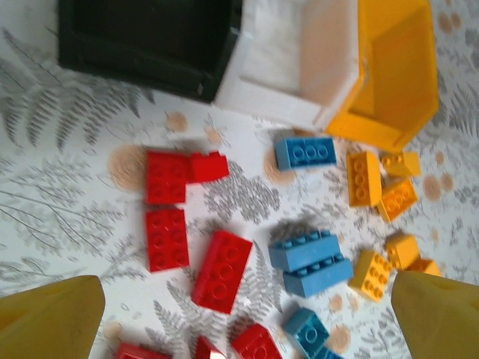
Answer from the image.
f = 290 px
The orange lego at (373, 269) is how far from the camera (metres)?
0.320 m
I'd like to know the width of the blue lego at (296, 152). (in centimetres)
3.1 cm
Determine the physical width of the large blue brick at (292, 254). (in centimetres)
2.7 cm
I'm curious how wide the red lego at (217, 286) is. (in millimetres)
34 mm
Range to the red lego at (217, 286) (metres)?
0.243 m
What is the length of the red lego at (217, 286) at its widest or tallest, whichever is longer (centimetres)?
6.3 cm
